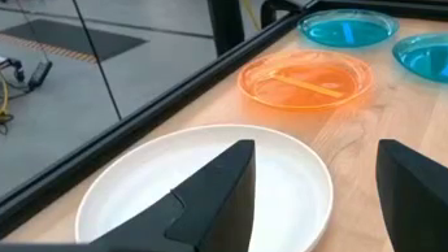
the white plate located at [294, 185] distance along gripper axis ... 19.8cm
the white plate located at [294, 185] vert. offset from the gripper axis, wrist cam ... 13.1cm down
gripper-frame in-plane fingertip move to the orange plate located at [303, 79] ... 1.9cm right, 10.8cm down
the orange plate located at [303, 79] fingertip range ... 41.5cm
